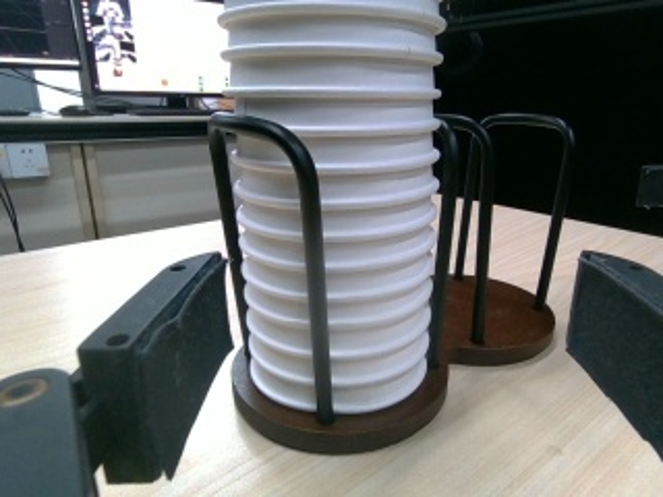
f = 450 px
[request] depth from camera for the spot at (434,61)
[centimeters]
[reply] Close to 16.1 cm.
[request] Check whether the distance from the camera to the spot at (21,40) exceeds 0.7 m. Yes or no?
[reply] Yes.
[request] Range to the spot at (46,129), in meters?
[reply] Around 1.145 m.
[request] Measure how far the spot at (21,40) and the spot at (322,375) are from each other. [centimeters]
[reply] roughly 174.4 cm
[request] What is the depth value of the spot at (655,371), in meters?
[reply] The camera is 0.075 m from the spot at (655,371).
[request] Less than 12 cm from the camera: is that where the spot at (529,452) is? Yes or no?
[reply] No.
